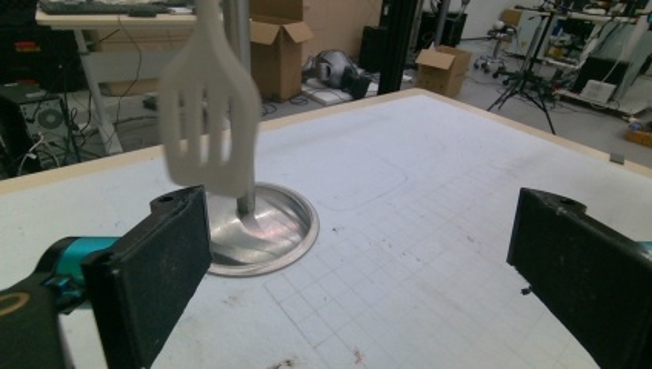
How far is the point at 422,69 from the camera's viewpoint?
2854 millimetres

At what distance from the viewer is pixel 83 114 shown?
6.632 feet

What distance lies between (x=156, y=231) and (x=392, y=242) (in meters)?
0.298

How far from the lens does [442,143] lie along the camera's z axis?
55.8cm

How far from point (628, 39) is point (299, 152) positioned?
3909 mm

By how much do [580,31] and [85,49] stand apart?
439.7cm

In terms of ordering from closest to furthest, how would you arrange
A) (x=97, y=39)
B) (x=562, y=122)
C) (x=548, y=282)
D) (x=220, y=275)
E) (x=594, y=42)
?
(x=548, y=282) → (x=220, y=275) → (x=97, y=39) → (x=562, y=122) → (x=594, y=42)

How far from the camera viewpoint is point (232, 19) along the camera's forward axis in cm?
23.9

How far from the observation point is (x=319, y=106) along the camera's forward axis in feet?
8.158

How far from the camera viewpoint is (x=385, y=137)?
56.3 cm

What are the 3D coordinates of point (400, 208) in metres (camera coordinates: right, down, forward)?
(0.087, 0.028, 0.394)

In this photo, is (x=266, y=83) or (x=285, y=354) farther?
(x=266, y=83)

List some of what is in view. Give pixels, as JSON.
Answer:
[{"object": "pale slotted spatula", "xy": [206, 116]}]

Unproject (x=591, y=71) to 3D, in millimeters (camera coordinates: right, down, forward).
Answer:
(2477, -1057, 3094)

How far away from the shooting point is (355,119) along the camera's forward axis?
61.6cm

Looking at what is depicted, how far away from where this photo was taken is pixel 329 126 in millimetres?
580

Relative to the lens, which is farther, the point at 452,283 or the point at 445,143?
the point at 445,143

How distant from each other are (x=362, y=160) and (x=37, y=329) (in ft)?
1.480
